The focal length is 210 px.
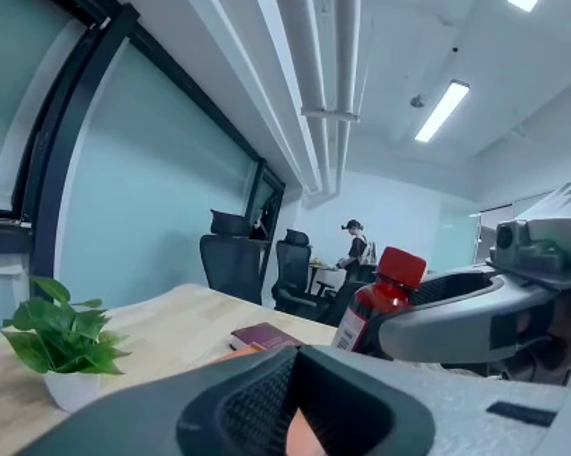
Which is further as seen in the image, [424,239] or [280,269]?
[424,239]

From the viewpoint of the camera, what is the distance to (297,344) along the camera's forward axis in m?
0.548

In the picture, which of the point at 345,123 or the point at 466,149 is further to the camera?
the point at 466,149

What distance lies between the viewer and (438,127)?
221.0 cm

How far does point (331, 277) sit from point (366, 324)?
343.3 cm

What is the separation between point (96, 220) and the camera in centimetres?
75.5

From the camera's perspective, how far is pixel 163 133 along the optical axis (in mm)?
1018

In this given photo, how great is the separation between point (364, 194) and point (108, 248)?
3659 mm

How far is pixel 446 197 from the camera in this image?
3331 millimetres

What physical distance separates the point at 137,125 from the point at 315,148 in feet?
5.360

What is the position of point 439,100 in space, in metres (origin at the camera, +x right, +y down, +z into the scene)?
(1.627, -1.401, 1.801)

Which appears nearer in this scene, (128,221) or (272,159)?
(128,221)

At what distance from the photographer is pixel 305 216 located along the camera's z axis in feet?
12.536

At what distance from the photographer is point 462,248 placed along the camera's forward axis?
3.158 metres

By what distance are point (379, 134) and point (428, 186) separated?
1.332 metres

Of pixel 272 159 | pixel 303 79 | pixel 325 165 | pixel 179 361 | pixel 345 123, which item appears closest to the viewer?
pixel 179 361

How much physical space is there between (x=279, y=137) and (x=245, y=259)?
102.0cm

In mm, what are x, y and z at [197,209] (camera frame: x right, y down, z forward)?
(-622, -139, 1454)

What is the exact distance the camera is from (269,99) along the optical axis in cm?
139.6

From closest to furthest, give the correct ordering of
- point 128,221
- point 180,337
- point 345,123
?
point 180,337 → point 128,221 → point 345,123

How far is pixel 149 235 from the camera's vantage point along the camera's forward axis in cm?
107.9

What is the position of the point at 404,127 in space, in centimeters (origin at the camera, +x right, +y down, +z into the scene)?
(201.1, -175.6, 319.3)

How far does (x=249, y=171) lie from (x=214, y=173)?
600 millimetres
